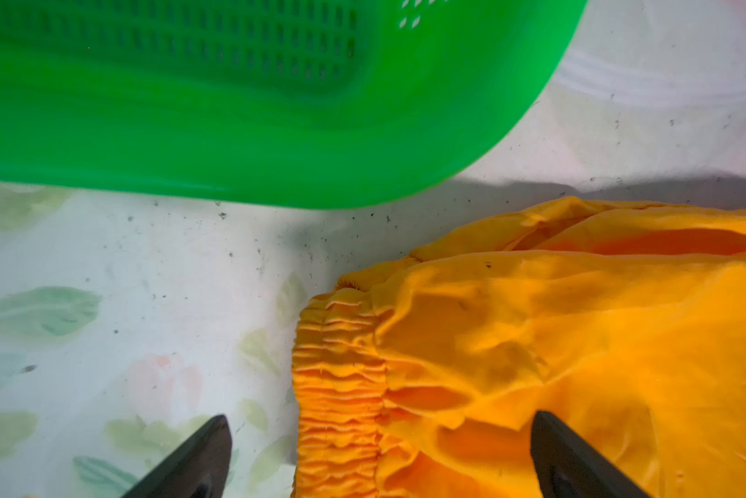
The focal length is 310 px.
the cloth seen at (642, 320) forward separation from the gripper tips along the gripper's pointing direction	6.2 cm
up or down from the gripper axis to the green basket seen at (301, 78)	Up
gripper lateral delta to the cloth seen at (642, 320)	Right: 13.6 cm
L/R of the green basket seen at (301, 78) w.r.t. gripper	Left
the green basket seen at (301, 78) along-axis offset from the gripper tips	10.6 cm
